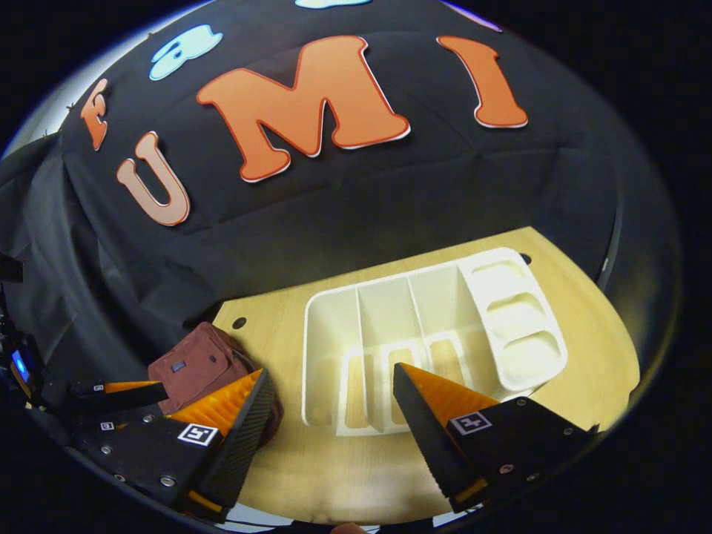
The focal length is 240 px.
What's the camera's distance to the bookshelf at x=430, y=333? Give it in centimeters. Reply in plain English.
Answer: The distance between the lens and the bookshelf at x=430, y=333 is 46.4 cm.
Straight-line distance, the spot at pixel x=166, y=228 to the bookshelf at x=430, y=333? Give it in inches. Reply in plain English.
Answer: Measured point to point, the spot at pixel x=166, y=228 and the bookshelf at x=430, y=333 are 30.3 in apart.
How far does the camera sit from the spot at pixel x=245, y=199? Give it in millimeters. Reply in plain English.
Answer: In camera coordinates, the spot at pixel x=245, y=199 has a depth of 522 mm.
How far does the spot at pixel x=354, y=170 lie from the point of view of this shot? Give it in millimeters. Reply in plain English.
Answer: Looking through the camera, the spot at pixel x=354, y=170 is about 498 mm away.
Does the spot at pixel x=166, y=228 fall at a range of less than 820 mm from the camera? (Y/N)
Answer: Y
